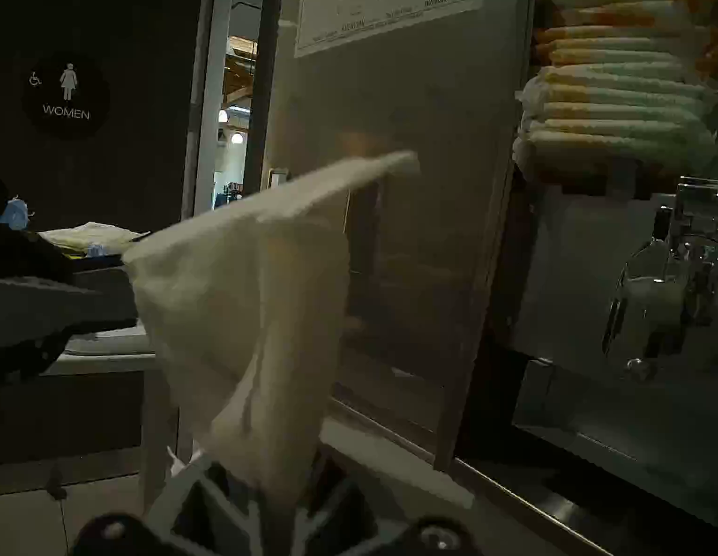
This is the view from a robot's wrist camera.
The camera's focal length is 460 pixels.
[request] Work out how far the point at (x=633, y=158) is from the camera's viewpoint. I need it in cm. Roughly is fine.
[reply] It's roughly 24 cm from the lens.
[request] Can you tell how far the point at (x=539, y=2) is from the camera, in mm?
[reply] 272 mm.
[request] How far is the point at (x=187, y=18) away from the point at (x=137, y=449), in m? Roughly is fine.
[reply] My estimate is 1.78 m.
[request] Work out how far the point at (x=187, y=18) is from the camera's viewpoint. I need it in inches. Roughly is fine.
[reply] Looks like 64 in.
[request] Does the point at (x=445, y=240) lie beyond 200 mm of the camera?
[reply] Yep.
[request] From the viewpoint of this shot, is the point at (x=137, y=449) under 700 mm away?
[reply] Nope.
